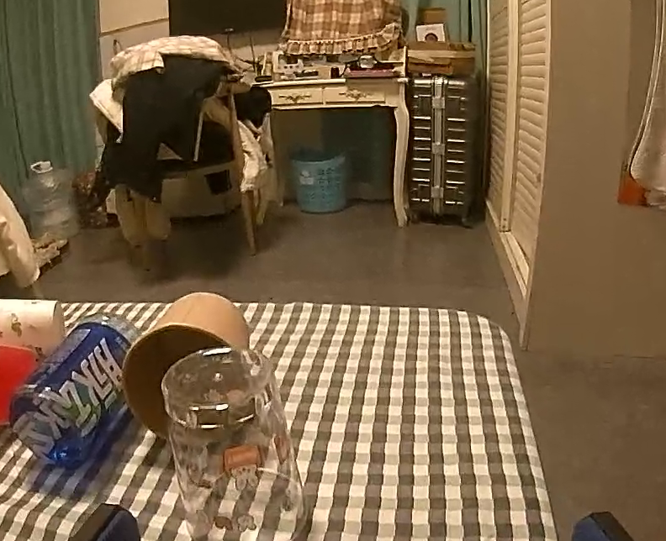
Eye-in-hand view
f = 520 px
How far into the scene is pixel (174, 12), counting from the camera? Tell me briefly. Roughly 2.68 meters from the viewpoint.
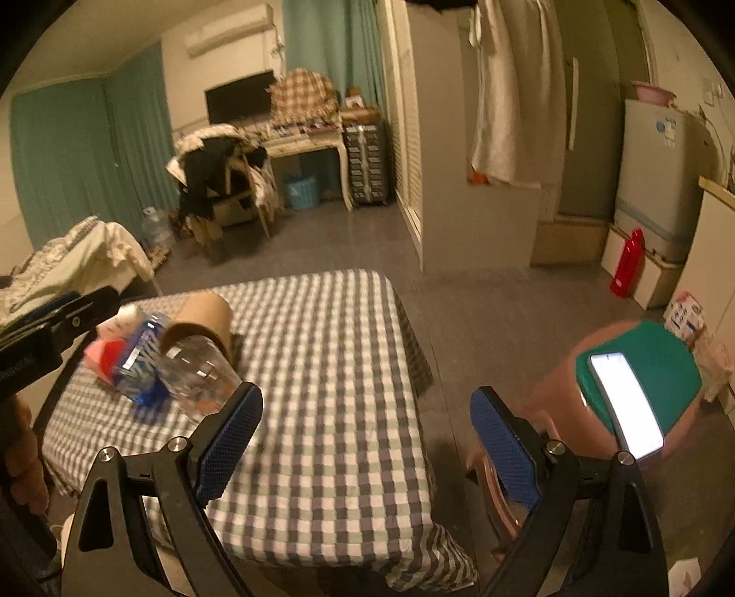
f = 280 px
How far into the scene is pixel (441, 218), counting from the camera? Tell me briefly. Roughly 1.23 meters from the viewpoint.
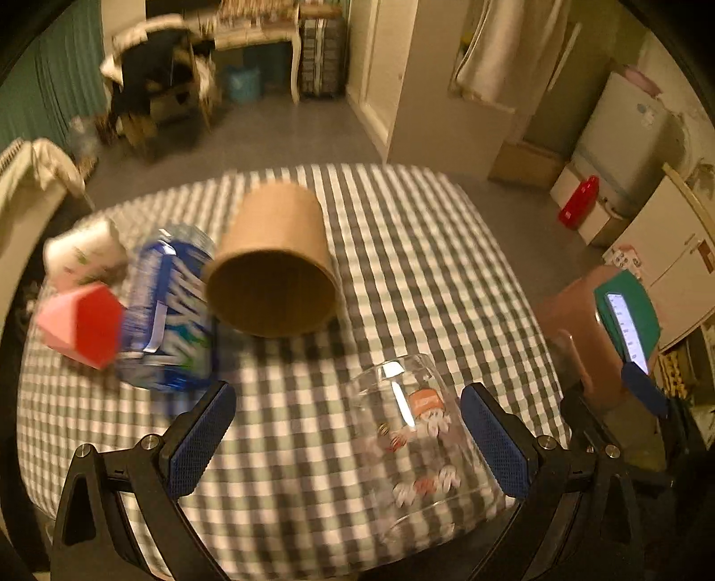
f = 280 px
How far into the scene is pixel (434, 320), counting from the camera? Tell me briefly. Roughly 0.23 meters from the viewpoint.
